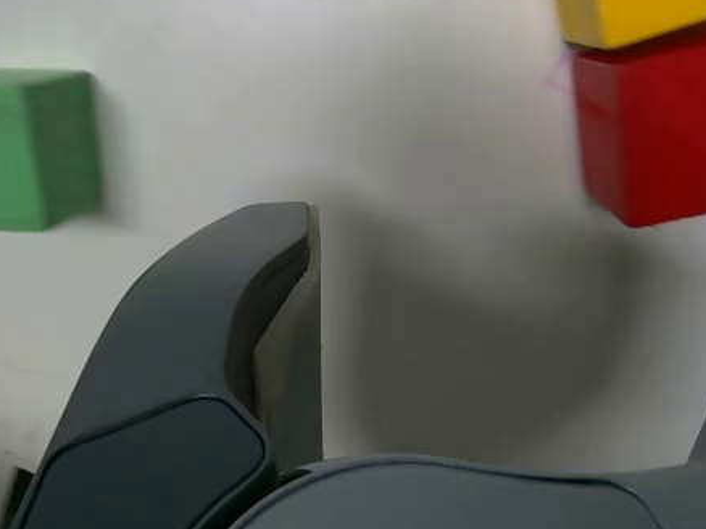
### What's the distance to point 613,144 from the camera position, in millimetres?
about 165 millimetres

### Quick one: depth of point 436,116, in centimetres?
about 18.8 centimetres

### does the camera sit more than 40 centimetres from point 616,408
no

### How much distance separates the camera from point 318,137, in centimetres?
about 19.2 centimetres

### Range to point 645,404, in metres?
about 0.219 metres

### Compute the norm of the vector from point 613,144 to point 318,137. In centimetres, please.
about 8.1 centimetres

